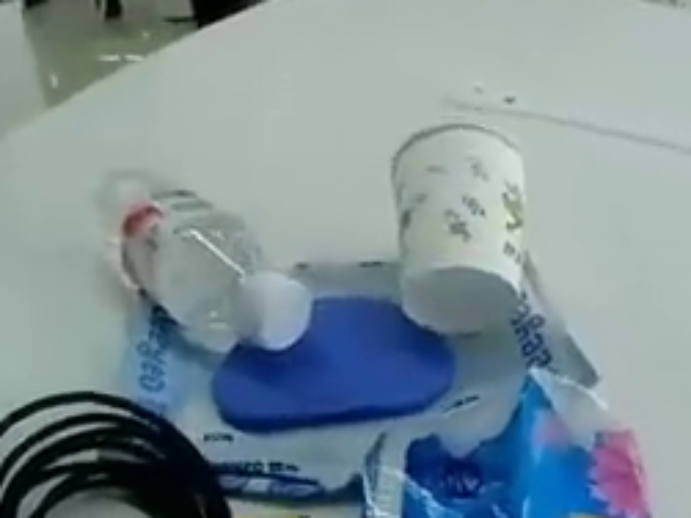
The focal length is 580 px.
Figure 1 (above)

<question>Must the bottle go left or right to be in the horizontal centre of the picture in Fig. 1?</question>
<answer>right</answer>
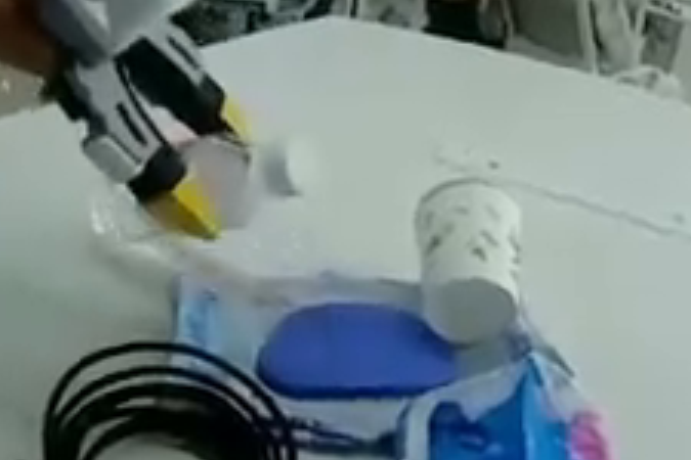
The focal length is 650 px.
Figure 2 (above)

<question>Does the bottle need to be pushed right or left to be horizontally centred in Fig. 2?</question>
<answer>right</answer>
